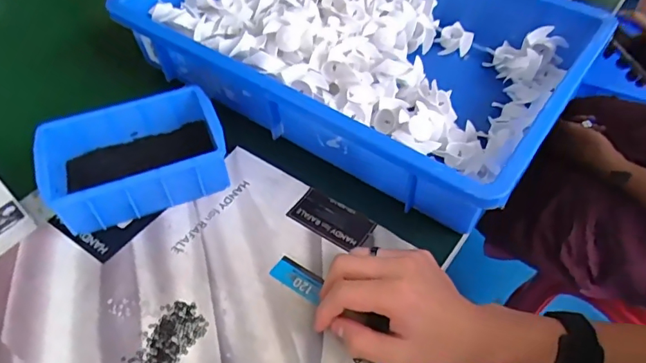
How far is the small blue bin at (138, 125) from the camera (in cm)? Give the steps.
Endpoints: (36, 185), (224, 138)
Physical size ≈ 17.1 cm
Apparent size = √((224 − 36)² + (185 − 138)²) = 194 px
Focal length ≈ 500 px
Depth = focal length × physical size / apparent size = 500 × 17.1 / 194 = 44.1 cm
